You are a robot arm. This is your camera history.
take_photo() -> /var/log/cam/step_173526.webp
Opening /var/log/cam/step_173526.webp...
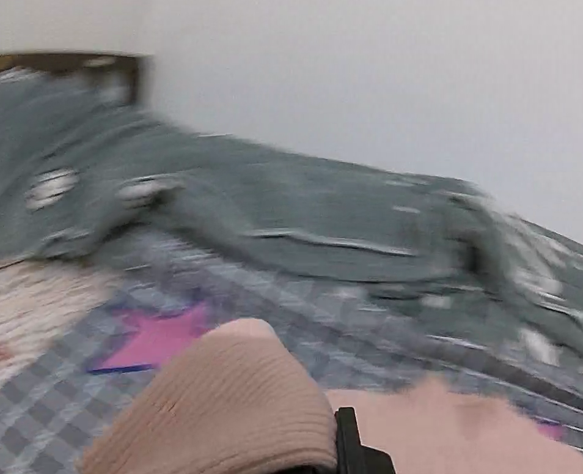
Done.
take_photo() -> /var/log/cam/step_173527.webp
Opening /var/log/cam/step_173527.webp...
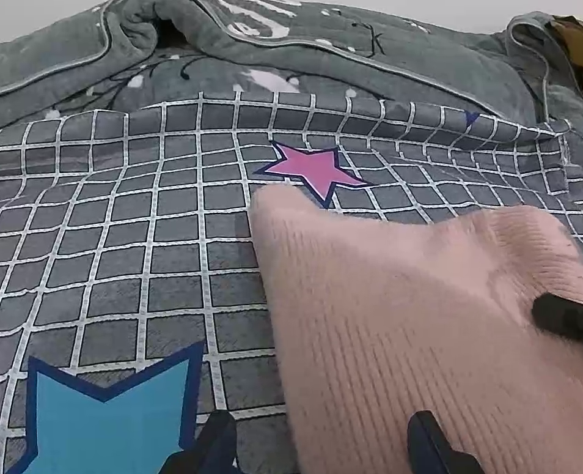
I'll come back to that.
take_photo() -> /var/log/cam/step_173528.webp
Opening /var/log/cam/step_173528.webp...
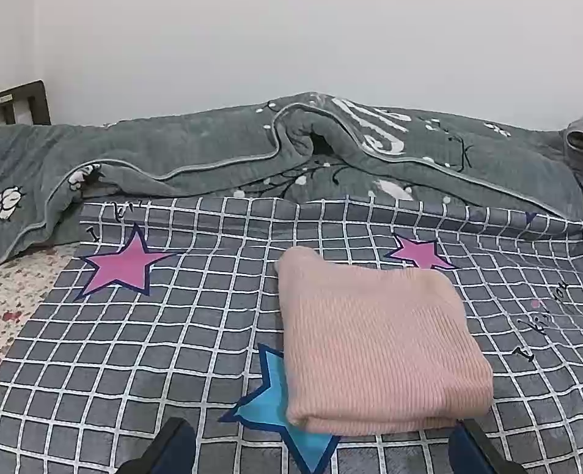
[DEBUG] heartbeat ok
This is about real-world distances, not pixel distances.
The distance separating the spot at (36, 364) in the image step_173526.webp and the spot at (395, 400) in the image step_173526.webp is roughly 14.9 in.
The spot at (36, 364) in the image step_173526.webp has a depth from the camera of 11.8 in.
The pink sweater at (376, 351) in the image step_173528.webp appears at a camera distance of 13.2 in.
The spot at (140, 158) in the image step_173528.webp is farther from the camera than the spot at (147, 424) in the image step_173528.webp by 14.2 in.
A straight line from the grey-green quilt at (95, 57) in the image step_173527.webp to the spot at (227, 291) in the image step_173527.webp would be 14.5 in long.
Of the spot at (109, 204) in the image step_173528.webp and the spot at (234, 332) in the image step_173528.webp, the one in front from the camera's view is the spot at (234, 332) in the image step_173528.webp.
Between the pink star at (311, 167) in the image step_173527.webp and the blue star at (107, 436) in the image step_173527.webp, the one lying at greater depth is the pink star.
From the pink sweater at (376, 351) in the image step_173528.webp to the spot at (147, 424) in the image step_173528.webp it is 9.2 in.
